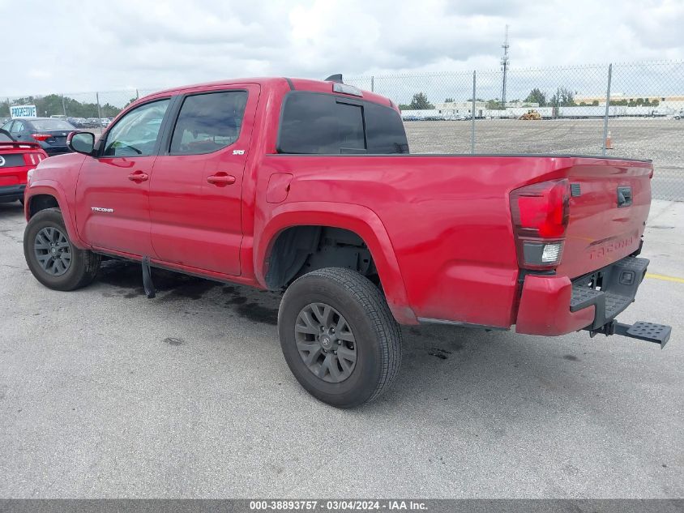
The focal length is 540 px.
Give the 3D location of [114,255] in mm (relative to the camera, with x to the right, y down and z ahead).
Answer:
(-2005, -7, 4740)

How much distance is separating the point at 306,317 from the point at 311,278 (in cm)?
24

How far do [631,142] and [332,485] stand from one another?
22.6m

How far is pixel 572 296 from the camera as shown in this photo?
2644 mm

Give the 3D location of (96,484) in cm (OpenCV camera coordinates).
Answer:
(-114, 105, 248)

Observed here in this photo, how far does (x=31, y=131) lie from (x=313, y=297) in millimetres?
14634

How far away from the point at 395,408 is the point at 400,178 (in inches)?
53.8

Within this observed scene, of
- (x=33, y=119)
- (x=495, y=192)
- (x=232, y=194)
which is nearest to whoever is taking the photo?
(x=495, y=192)

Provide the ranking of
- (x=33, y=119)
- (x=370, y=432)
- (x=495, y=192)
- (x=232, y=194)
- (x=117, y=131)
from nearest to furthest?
(x=495, y=192) → (x=370, y=432) → (x=232, y=194) → (x=117, y=131) → (x=33, y=119)

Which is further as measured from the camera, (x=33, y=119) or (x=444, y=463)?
(x=33, y=119)

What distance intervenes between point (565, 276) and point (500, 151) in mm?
15502

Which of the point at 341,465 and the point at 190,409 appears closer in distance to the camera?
the point at 341,465

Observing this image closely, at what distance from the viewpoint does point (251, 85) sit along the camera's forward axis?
3.64 metres

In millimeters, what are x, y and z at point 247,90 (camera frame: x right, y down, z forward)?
(-642, -1129, 3653)

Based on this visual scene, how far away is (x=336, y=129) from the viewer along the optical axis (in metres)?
3.91

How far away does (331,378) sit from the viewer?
3.13m

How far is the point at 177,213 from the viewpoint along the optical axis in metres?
3.92

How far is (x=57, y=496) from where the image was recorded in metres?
2.40

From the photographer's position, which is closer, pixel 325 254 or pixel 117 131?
pixel 325 254

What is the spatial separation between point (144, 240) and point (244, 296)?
4.03ft

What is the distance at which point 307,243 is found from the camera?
348cm

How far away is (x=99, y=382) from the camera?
343 centimetres

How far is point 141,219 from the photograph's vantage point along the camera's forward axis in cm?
425
